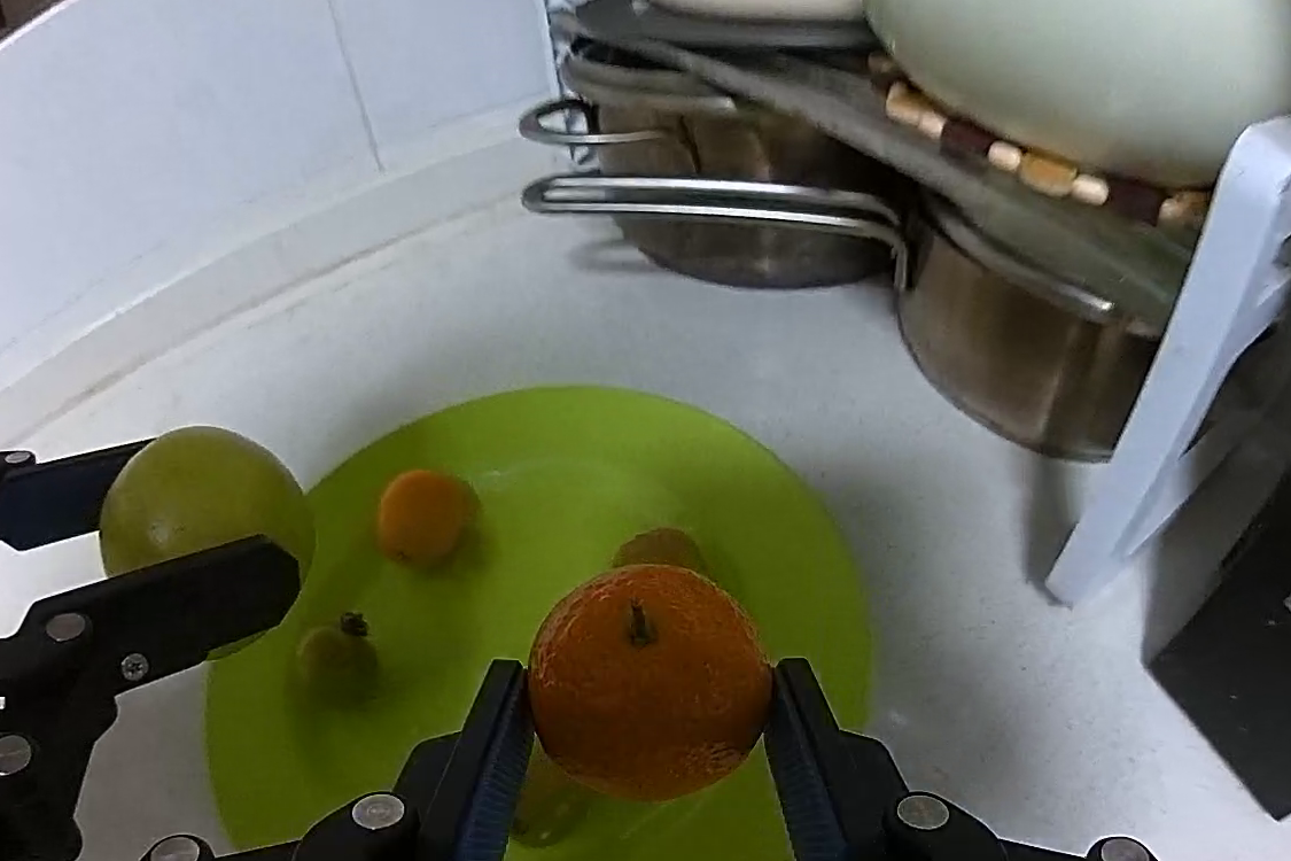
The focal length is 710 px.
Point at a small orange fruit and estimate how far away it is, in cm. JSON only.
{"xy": [647, 668], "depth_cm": 10.2}
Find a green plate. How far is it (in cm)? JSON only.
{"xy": [570, 471], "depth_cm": 26.6}
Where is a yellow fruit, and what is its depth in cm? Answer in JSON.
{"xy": [201, 487], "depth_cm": 11.8}
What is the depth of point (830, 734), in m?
0.093
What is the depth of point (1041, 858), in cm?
6.9
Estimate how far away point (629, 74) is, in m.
0.271
